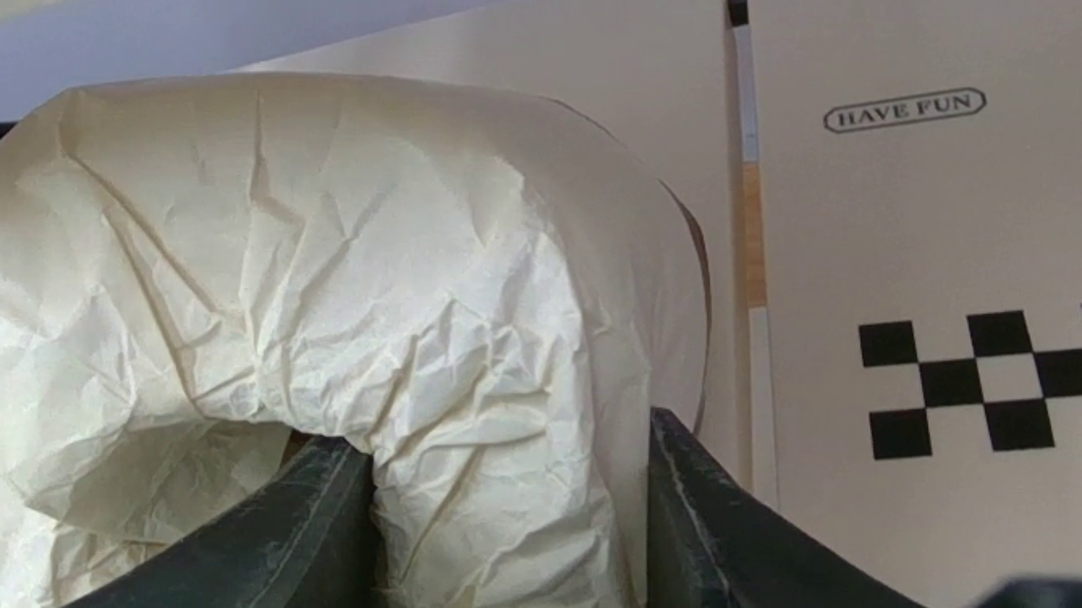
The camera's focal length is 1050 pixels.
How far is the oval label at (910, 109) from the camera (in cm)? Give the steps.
True size: about 4.2 cm
Opposite edges: (823, 122), (985, 99)
Size in the image = sqrt((985 - 823)^2 + (122 - 99)^2) = 164 px
Depth = focal length * true size / size in the image = 1050 * 4.2 / 164 = 26.9 cm
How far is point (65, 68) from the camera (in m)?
0.720
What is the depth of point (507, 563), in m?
0.116
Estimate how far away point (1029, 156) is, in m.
0.264
